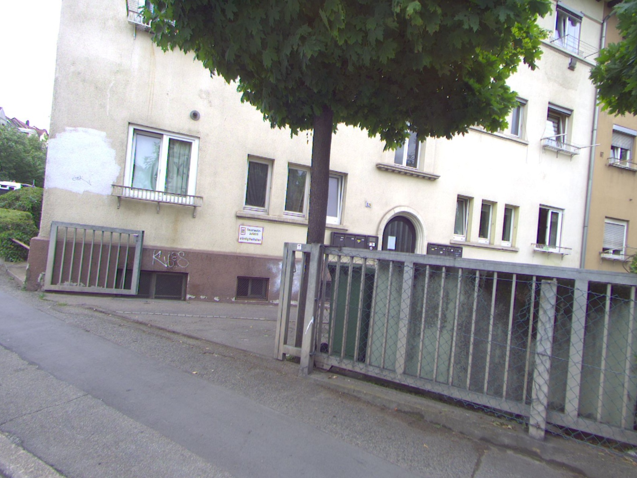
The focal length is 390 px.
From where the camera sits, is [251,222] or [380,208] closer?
[251,222]

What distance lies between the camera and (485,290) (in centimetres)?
318

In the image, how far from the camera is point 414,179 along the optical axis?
9.56 metres

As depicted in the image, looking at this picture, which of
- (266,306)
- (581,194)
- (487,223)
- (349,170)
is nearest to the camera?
(266,306)

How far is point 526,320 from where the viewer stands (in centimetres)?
296

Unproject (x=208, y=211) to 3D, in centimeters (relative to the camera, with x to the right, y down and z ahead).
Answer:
(-213, -51, 778)

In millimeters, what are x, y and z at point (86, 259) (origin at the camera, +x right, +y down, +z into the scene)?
(-3957, 339, 6943)

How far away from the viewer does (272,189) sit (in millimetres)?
8264

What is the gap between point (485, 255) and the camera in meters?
10.5

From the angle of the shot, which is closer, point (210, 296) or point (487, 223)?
point (210, 296)

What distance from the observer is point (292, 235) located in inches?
332

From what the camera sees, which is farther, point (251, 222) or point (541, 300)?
point (251, 222)

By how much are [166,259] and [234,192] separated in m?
1.79

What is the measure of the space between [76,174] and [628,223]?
15693 millimetres

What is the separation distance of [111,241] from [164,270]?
0.99 m

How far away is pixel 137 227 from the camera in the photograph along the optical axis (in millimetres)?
7358

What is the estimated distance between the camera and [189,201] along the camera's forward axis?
7.60 m

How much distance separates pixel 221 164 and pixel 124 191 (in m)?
1.80

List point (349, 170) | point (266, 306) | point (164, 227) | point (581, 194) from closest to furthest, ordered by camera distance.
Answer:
point (164, 227) < point (266, 306) < point (349, 170) < point (581, 194)

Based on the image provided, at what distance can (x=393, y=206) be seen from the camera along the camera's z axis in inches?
368

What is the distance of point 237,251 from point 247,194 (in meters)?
1.16

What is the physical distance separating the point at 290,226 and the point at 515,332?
19.4 ft

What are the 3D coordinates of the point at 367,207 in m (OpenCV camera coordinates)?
(1.15, -0.70, 9.11)
